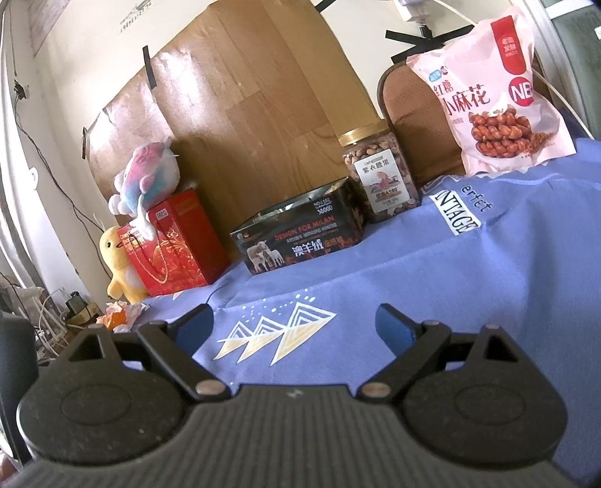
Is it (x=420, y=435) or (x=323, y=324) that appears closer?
(x=420, y=435)

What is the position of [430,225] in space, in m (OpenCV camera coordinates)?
(0.172, -0.019, 0.321)

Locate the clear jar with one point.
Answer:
[379, 176]

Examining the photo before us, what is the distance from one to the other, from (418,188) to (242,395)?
49.9cm

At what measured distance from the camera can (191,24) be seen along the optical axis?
0.44 meters

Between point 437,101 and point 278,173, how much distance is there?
335mm

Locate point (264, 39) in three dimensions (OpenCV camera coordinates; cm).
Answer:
(-5.3, -38.2, 43.2)

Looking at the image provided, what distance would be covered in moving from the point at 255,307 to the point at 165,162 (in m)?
0.37

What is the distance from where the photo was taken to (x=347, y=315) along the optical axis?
0.25 metres

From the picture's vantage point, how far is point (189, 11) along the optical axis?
433 millimetres

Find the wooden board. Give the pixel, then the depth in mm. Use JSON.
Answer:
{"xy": [262, 112], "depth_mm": 501}

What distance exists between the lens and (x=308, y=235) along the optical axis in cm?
41.0

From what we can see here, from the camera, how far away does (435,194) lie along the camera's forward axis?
15.39 inches

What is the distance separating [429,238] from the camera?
293 mm

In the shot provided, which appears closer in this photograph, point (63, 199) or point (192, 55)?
point (192, 55)

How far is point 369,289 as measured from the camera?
0.26 m

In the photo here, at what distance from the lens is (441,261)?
0.775ft

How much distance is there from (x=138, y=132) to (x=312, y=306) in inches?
23.77

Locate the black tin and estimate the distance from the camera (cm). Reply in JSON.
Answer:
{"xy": [300, 234], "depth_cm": 41.4}

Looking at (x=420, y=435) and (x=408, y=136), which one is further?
(x=408, y=136)
